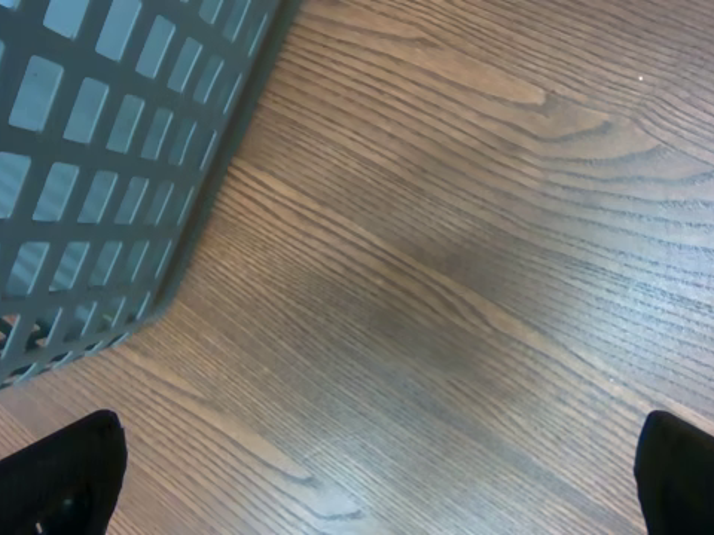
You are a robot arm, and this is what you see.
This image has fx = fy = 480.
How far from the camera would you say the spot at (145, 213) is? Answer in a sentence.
The image puts the spot at (145, 213) at a depth of 26.4 cm.
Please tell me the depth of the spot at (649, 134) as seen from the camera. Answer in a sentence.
The spot at (649, 134) is at a depth of 26.3 cm.
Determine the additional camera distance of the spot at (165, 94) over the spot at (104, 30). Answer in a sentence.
How much farther the spot at (165, 94) is than the spot at (104, 30) from the camera: 3.6 cm.
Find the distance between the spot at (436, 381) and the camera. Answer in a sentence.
In this image, the depth of the spot at (436, 381) is roughly 30.0 cm.
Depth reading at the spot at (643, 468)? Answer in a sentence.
From the lens, the spot at (643, 468) is about 8.0 cm away.
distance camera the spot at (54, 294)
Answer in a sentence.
The spot at (54, 294) appears at a camera distance of 22.7 cm.
